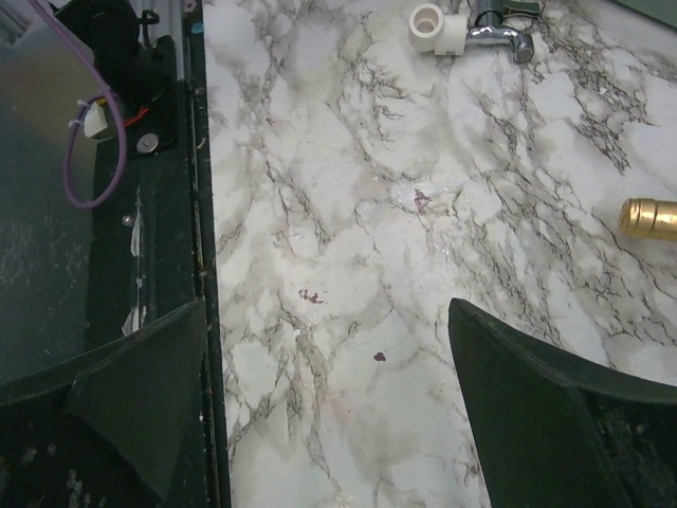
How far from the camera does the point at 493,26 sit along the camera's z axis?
416 millimetres

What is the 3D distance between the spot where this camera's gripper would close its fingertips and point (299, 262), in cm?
24.4

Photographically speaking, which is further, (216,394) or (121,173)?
(121,173)

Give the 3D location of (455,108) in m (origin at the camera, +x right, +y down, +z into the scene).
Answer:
(0.114, -0.149, 0.416)

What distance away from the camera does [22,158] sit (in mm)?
552

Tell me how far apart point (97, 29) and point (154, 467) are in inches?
18.47

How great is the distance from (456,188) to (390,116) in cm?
11.1

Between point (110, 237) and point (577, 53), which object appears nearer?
point (577, 53)

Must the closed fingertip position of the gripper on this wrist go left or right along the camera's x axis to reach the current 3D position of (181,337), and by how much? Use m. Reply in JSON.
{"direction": "left", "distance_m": 0.043}

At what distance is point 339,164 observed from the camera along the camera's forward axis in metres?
0.424

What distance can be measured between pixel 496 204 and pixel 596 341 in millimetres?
135

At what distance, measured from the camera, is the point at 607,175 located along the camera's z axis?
35.1 centimetres

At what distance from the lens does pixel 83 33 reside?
41.6 centimetres

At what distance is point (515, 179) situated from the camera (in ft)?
1.215

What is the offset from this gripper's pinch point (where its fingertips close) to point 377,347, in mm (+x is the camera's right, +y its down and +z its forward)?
(35, 55, 193)

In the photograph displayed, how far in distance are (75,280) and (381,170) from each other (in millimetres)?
348

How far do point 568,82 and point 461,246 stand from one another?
0.658ft

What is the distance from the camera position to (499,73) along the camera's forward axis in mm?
419

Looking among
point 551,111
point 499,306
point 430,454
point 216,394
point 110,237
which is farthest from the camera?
point 110,237

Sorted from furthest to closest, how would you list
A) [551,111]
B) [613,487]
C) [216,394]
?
[551,111]
[216,394]
[613,487]

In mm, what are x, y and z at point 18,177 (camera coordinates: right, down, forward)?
(-425, -105, 539)

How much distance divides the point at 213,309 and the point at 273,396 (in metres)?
0.105

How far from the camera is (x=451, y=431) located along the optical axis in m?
0.305

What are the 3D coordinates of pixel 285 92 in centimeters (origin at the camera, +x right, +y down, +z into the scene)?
(-6.6, -19.2, 48.3)

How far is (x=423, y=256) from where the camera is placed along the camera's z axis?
0.363 m

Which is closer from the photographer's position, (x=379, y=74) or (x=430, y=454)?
(x=430, y=454)

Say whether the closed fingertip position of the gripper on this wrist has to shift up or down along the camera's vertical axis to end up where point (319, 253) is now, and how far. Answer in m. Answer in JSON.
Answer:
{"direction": "up", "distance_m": 0.023}
